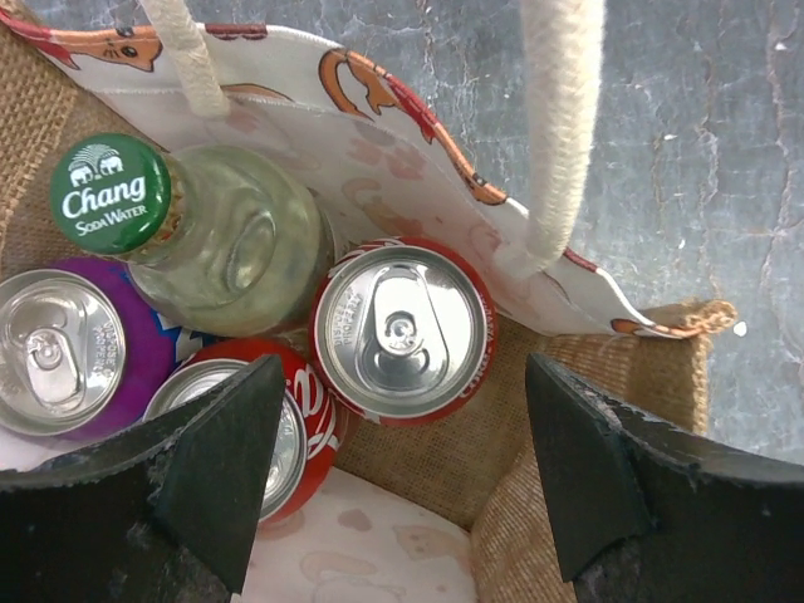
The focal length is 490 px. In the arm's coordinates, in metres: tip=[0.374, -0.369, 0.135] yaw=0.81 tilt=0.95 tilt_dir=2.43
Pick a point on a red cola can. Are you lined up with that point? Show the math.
Red cola can: pixel (403, 323)
Going straight down, the gripper lands at: (402, 363)
Gap right in the picture ≈ 0.001 m
Gap up in the picture ≈ 0.012 m
Picture right, in the arm's axes = (cos(yaw), sin(yaw)) = (cos(0.81), sin(0.81)) = (0.689, 0.724)
Picture up, in the arm's axes = (-sin(yaw), cos(yaw)) = (-0.724, 0.689)
Move = gap right × picture right + gap up × picture up = 0.001 × (0.689, 0.724) + 0.012 × (-0.724, 0.689) = (-0.008, 0.009) m
Target = tip + move = (0.374, -0.369) + (-0.008, 0.009) = (0.366, -0.360) m
Length of the move = √((-0.008)² + 0.009²) = 0.012 m
Lined up (within 0.02 m)? 0.012 < 0.02, so yes
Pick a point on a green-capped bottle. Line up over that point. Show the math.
Green-capped bottle: pixel (224, 241)
Going straight down, the gripper lands at: (402, 363)
Gap right in the picture ≈ -0.048 m
Gap up in the picture ≈ 0.034 m
Picture right, in the arm's axes = (cos(yaw), sin(yaw)) = (cos(0.81), sin(0.81)) = (0.689, 0.724)
Picture up, in the arm's axes = (-sin(yaw), cos(yaw)) = (-0.724, 0.689)
Move = gap right × picture right + gap up × picture up = -0.048 × (0.689, 0.724) + 0.034 × (-0.724, 0.689) = (-0.058, -0.011) m
Target = tip + move = (0.374, -0.369) + (-0.058, -0.011) = (0.316, -0.380) m
Length of the move = √((-0.058)² + (-0.011)²) = 0.059 m
Already lined up (within 0.02 m)? 0.059 ≥ 0.02, so no
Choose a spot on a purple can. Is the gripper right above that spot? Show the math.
Purple can: pixel (88, 357)
Going straight down, the gripper lands at: (402, 363)
Gap right in the picture ≈ -0.101 m
Gap up in the picture ≈ 0.002 m
Picture right, in the arm's axes = (cos(yaw), sin(yaw)) = (cos(0.81), sin(0.81)) = (0.689, 0.724)
Picture up, in the arm's axes = (-sin(yaw), cos(yaw)) = (-0.724, 0.689)
Move = gap right × picture right + gap up × picture up = -0.101 × (0.689, 0.724) + 0.002 × (-0.724, 0.689) = (-0.071, -0.072) m
Target = tip + move = (0.374, -0.369) + (-0.071, -0.072) = (0.303, -0.441) m
Length of the move = √((-0.071)² + (-0.072)²) = 0.101 m
Lined up (within 0.02 m)? 0.101 ≥ 0.02, so no
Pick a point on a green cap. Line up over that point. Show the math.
Green cap: pixel (109, 182)
Going straight down, the gripper lands at: (402, 363)
Gap right in the picture ≈ -0.057 m
Gap up in the picture ≈ 0.041 m
Picture right, in the arm's axes = (cos(yaw), sin(yaw)) = (cos(0.81), sin(0.81)) = (0.689, 0.724)
Picture up, in the arm's axes = (-sin(yaw), cos(yaw)) = (-0.724, 0.689)
Move = gap right × picture right + gap up × picture up = -0.057 × (0.689, 0.724) + 0.041 × (-0.724, 0.689) = (-0.069, -0.013) m
Target = tip + move = (0.374, -0.369) + (-0.069, -0.013) = (0.305, -0.382) m
Length of the move = √((-0.069)² + (-0.013)²) = 0.070 m
Already lined up (within 0.02 m)? 0.070 ≥ 0.02, so no
